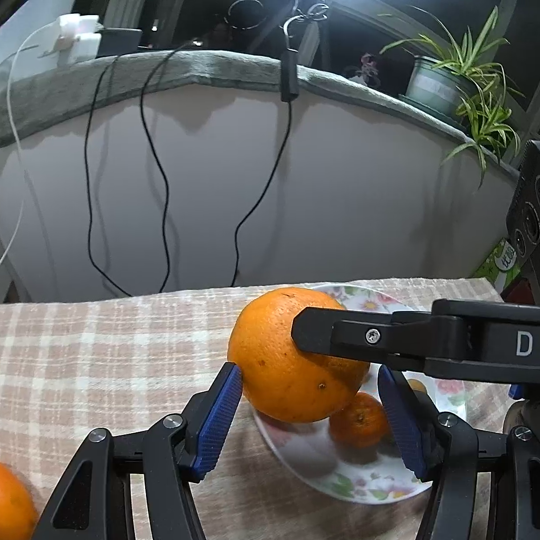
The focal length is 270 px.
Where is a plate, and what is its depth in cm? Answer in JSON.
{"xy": [374, 475], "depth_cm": 14.5}
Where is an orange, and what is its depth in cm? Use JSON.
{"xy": [290, 384], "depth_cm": 10.9}
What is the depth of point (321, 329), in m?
0.10
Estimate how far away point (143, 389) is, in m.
0.16
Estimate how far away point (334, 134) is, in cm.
32.5
